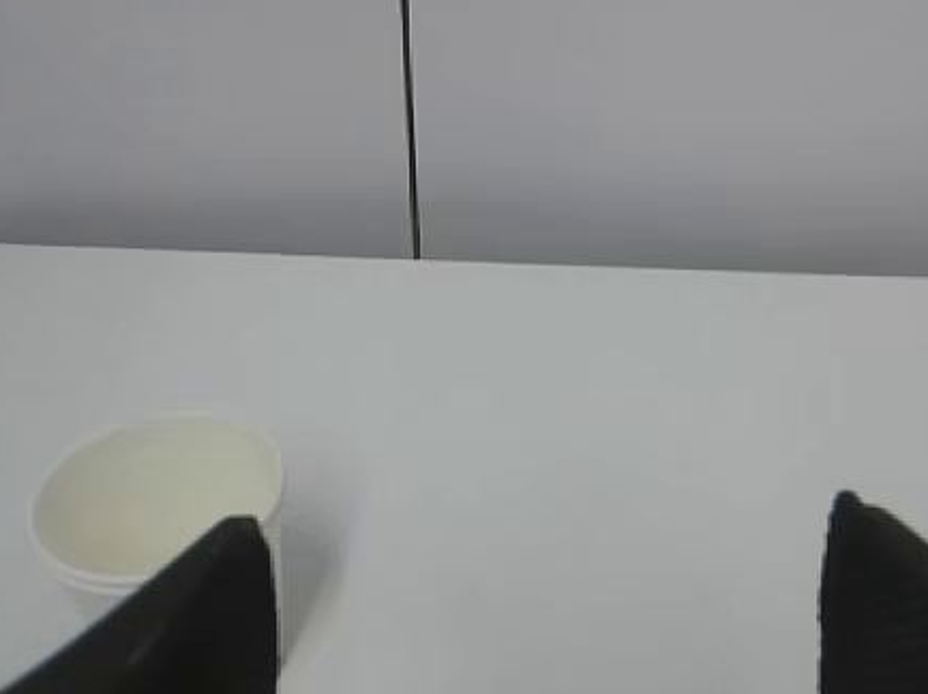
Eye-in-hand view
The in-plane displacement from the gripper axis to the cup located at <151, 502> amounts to 13.0 cm to the left and 12.0 cm down.
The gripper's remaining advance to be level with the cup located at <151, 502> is 20.6 cm.
